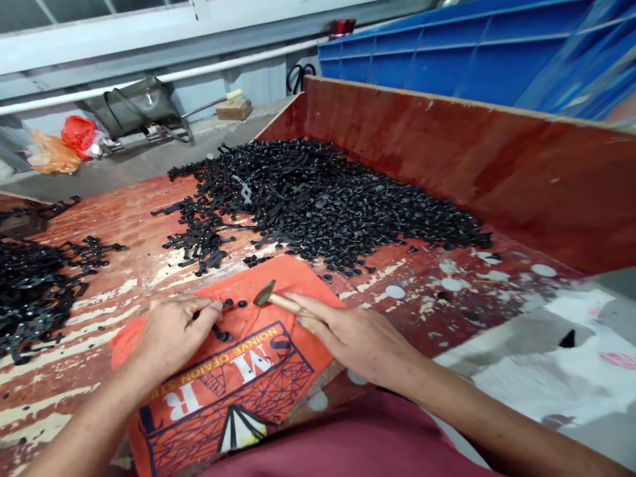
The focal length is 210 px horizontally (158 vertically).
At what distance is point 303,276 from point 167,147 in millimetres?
632

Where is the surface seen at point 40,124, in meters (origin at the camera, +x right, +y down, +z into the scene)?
(-0.736, -0.417, 0.355)

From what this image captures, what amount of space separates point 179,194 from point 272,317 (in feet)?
1.650

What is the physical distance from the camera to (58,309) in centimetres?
26.5

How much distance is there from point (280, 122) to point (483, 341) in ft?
3.215

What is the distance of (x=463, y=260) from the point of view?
1.497 ft

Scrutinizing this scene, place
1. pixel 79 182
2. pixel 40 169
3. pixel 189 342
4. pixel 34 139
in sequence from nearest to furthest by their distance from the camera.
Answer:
pixel 189 342 → pixel 34 139 → pixel 40 169 → pixel 79 182

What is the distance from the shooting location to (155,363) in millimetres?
165

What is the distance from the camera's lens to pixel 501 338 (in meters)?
0.677

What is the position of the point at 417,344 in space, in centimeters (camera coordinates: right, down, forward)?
(12.8, 19.5, 34.2)

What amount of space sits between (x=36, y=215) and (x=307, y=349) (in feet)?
2.645

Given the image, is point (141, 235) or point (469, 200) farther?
point (469, 200)

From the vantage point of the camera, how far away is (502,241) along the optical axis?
49.7 centimetres

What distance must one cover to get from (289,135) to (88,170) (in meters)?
0.651

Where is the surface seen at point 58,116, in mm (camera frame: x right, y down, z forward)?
(-688, -447, 369)

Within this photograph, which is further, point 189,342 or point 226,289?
point 226,289

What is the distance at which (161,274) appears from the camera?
342mm

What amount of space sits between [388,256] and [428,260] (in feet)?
0.210

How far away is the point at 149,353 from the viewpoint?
0.167m

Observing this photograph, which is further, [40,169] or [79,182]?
[79,182]

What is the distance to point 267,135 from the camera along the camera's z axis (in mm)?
666

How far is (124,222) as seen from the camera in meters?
0.414

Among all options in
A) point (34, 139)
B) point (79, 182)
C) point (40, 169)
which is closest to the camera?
point (34, 139)
